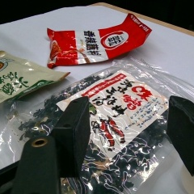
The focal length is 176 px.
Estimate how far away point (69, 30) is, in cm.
40.7
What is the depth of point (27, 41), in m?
0.403
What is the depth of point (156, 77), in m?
0.290
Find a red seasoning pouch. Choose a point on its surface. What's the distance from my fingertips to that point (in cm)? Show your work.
Where the fingertips would meet: at (127, 107), depth ~ 11.2 cm
Red seasoning pouch: at (99, 39), depth ~ 40.2 cm
Forward = object depth - fingertip depth = 40.2 - 11.2 = 29.0 cm
Right of the fingertips ~ -4.2 cm
Down from the fingertips ~ -13.7 cm
Total distance = sqrt(forward**2 + right**2 + down**2) = sqrt(29.0**2 + (-4.2)**2 + (-13.7)**2) = 32.3 cm
